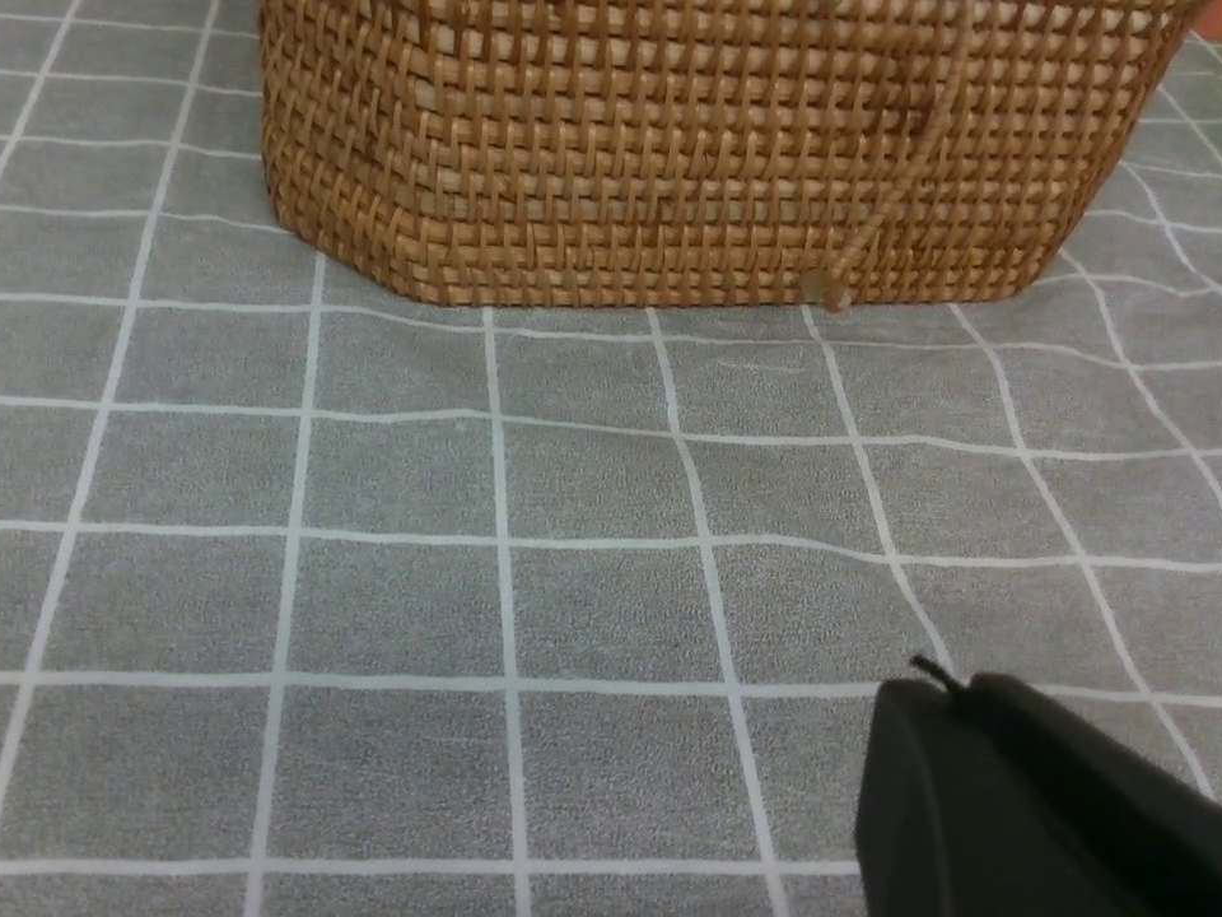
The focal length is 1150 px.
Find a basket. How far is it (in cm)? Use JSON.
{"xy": [698, 140], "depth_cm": 30.0}
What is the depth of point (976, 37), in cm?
29.4
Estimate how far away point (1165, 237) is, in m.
0.406
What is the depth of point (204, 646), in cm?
24.0
